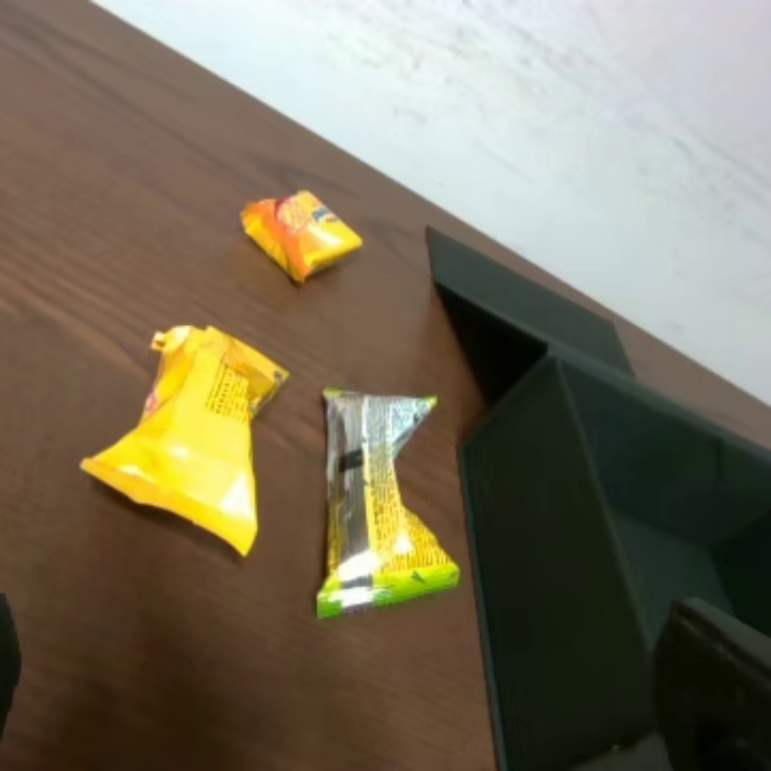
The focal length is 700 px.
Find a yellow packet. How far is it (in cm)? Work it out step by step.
Location: (294, 228)
Opposite edges: (268, 200), (330, 262)
Size in pixels = sqrt((330 - 268)**2 + (262 - 200)**2) = 88 px
Physical size ~ 5.3 cm
Depth = focal length * physical size / size in pixels = 700 * 5.3 / 88 = 42.2 cm
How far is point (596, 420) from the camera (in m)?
0.377
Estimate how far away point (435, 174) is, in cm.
61.1
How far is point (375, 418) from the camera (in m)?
0.318
